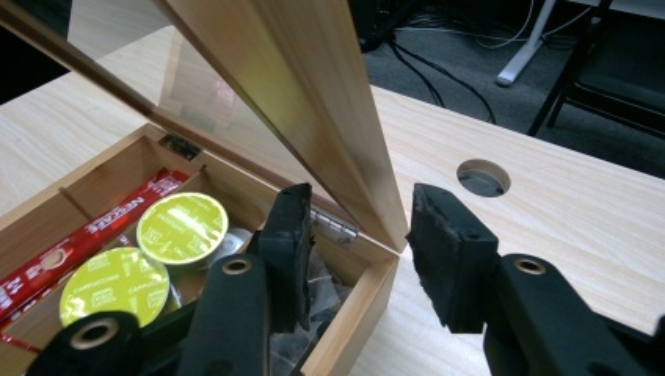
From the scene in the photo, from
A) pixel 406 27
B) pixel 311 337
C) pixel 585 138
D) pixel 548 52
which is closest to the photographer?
pixel 311 337

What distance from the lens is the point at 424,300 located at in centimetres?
25.3

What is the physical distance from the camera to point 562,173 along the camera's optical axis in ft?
1.087

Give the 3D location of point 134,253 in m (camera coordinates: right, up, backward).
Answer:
(-0.118, -0.039, -0.202)

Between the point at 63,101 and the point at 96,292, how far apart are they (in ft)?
1.205

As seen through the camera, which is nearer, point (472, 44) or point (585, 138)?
point (585, 138)

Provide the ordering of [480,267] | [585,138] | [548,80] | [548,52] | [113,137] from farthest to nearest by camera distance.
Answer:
[548,52] → [548,80] → [585,138] → [113,137] → [480,267]

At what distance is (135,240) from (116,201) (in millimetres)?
78

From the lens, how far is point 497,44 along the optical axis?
5.680ft

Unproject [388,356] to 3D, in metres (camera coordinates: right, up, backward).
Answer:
(0.038, -0.114, -0.228)

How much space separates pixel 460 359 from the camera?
22.5cm

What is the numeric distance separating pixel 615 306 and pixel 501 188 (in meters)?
0.128

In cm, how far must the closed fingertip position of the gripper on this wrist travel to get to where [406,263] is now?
17.6

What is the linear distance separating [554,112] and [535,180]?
3.695ft

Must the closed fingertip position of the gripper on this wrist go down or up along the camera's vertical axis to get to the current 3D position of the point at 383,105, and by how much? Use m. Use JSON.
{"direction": "up", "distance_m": 0.105}

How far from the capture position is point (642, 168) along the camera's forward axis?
3.883 feet

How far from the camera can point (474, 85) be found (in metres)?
1.521

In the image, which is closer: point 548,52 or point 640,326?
point 640,326

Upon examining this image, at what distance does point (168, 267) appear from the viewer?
200mm

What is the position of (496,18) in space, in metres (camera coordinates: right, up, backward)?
(0.732, 0.756, -1.505)

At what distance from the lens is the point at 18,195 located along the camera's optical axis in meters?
0.331

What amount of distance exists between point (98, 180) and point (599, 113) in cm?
103.1

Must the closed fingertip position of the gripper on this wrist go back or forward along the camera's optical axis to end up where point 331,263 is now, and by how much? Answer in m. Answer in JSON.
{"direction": "forward", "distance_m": 0.108}

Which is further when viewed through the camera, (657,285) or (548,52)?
(548,52)

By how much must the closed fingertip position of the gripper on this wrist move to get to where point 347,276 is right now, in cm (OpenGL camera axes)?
(0.1, -5.0, -10.6)

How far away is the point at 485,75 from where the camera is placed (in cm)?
156.8

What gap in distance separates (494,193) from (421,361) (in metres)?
0.179
